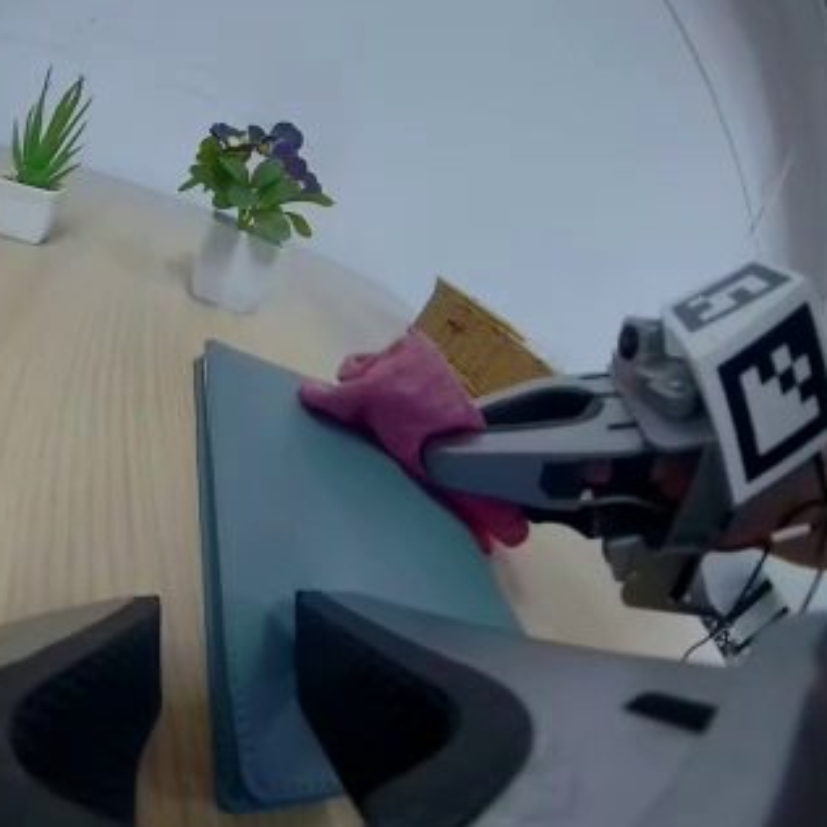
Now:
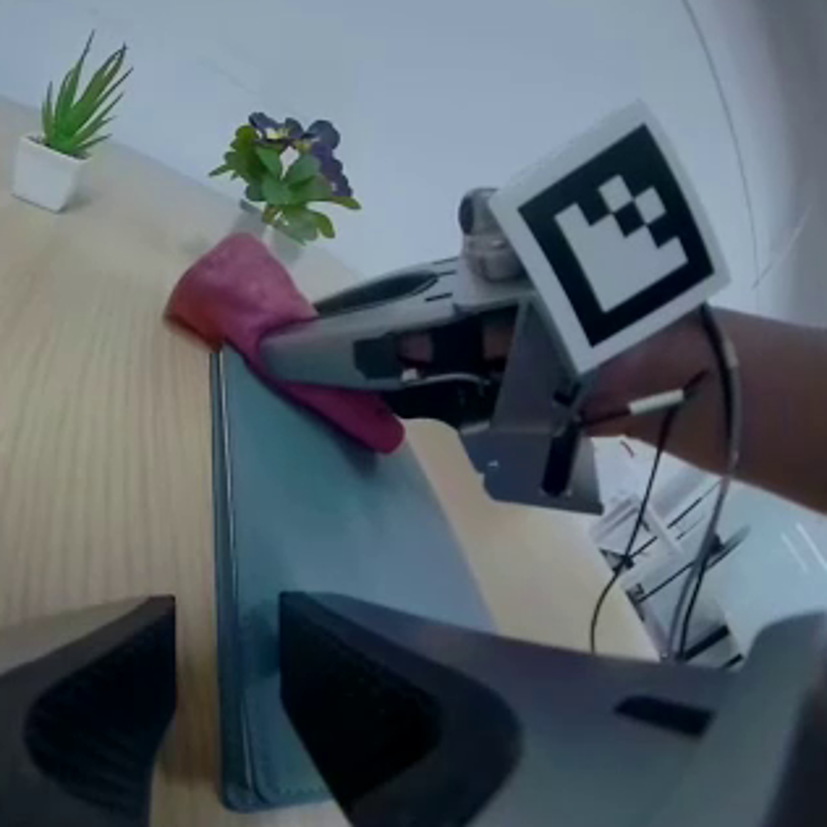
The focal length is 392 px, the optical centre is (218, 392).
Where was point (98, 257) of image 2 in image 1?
[78, 283]
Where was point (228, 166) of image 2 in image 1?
[196, 179]
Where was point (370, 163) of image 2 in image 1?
[340, 160]
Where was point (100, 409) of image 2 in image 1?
[83, 424]
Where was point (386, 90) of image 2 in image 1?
[352, 89]
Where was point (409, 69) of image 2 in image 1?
[372, 65]
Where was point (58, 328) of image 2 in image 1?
[40, 352]
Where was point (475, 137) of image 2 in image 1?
[446, 123]
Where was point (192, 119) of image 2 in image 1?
[166, 141]
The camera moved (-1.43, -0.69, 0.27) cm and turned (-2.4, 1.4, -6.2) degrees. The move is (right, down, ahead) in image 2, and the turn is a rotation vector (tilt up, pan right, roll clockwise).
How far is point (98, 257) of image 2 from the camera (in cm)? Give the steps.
Match in image 1: (78, 283)
Lens distortion: small
Corrected for the turn = (78, 283) rotated by (2.4, -1.4, 6.2) degrees = (79, 249)
Disparity in x = 79 - 98 = -19 px
Pixels from centre = 79 - 218 = -139 px
Depth = (focal length * move right - pixels from centre * move ahead) / disparity = (392 * (-1.43) - (-139) * 0.27) / (-19) = (-560.56 - (-37.53)) / (-19) = -523.03 / (-19) = 27.5 cm
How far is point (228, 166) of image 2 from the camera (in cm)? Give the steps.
Match in image 1: (196, 179)
Lens distortion: too large to triangulate
Depth by eye ≈ 26.5 cm
